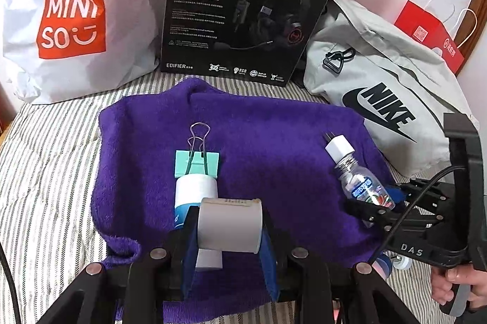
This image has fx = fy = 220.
How far is the grey-white cylinder at pixel 230,225 from where the picture was taken (inches)? About 3.9 inches
Jaw opening for the grey-white cylinder at pixel 230,225 (inches)? About 1.2 inches
How far from the camera would you say the white Miniso bag at pixel 81,26 is (inches)? About 5.6 inches
